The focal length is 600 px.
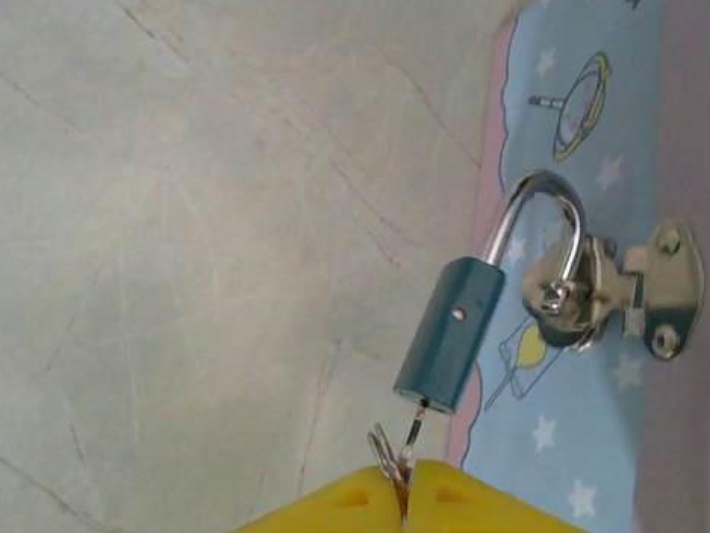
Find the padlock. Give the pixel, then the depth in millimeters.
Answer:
(450,327), 98 millimeters

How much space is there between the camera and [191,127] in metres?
0.130

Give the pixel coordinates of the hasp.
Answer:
(629,289)

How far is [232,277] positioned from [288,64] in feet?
0.168

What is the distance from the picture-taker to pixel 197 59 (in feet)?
0.432

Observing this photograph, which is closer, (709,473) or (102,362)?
(709,473)

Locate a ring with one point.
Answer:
(389, 453)

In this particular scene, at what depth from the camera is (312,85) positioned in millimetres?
141

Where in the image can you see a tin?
[606, 17]

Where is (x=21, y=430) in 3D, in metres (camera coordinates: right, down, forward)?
(-0.062, 0.031, 0.113)

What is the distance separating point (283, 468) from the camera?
130 mm

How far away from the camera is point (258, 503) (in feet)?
0.418

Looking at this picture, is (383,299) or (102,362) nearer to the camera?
(102,362)

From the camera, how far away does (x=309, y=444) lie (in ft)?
0.435

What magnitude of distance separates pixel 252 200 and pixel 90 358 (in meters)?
0.046

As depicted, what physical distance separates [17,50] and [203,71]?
0.035 m

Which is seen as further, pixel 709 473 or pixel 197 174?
pixel 197 174

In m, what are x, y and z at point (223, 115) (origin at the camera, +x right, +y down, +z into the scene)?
(-0.029, -0.033, 0.133)

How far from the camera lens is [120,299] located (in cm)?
12.2

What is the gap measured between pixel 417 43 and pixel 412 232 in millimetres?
49

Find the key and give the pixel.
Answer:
[415, 438]

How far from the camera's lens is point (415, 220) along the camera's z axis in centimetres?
14.8
